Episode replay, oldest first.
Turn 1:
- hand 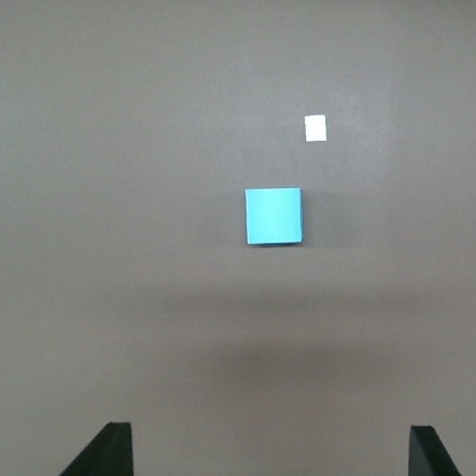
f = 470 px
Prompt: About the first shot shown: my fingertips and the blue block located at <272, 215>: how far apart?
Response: Looks like 14.9 in.

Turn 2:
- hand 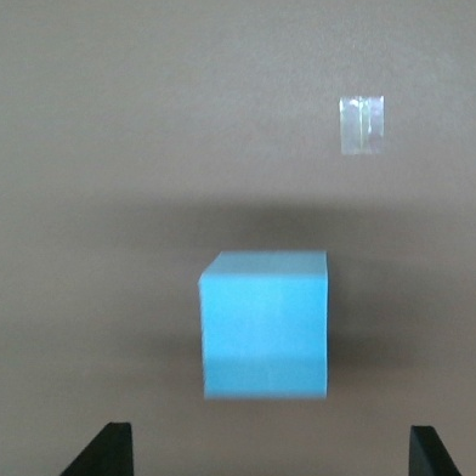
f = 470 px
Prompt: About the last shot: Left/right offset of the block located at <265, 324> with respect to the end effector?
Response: About 0.3 in to the left.

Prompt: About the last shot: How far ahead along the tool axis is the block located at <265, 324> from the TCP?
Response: Looks like 2.6 in.

